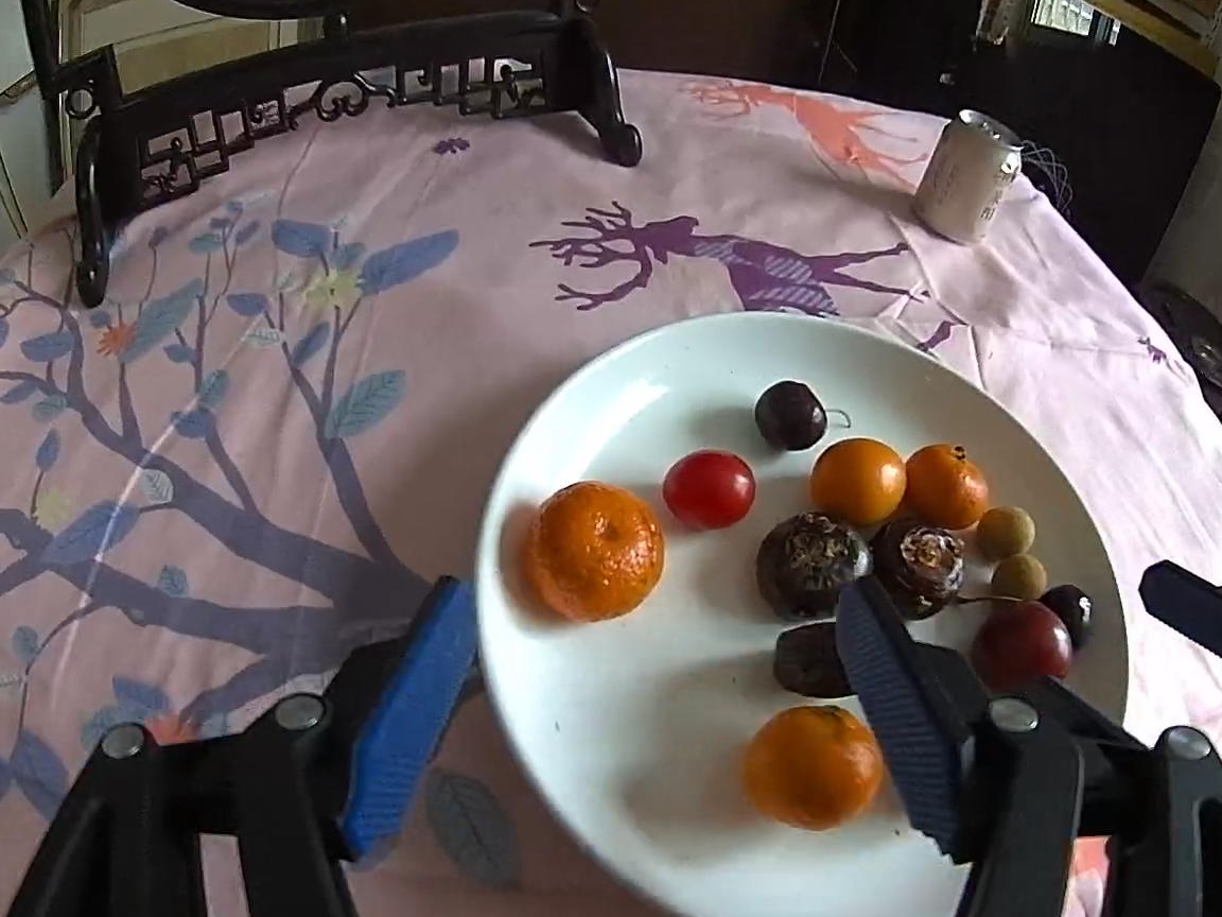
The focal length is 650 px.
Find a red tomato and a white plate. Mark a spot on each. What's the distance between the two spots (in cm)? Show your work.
Red tomato: pixel (708, 490), depth: about 23.0 cm
White plate: pixel (612, 761), depth: about 18.0 cm
Offset in the image plane: about 8.5 cm
Depth offset = 23.0 - 18.0 = 5.0 cm
Total distance = sqrt(offset in the image plane^2 + depth offset^2) = sqrt(8.5^2 + 5.0^2) = 9.9 cm
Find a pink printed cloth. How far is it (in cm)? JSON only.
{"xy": [230, 432], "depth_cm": 24.5}
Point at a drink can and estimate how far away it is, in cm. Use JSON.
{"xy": [967, 175], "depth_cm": 40.5}
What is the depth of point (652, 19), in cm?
96.5
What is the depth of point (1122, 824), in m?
0.057
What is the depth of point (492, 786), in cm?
17.7
